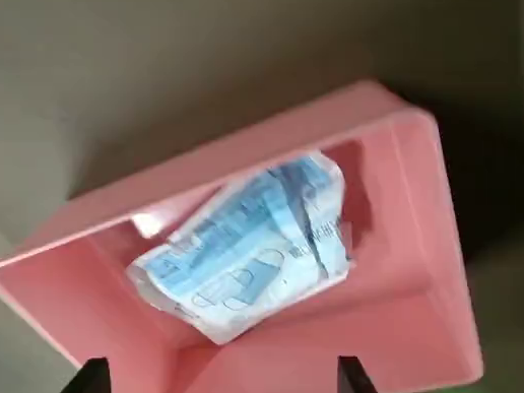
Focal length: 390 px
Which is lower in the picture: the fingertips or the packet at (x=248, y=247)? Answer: the fingertips
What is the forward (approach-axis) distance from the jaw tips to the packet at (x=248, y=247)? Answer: 7.7 inches
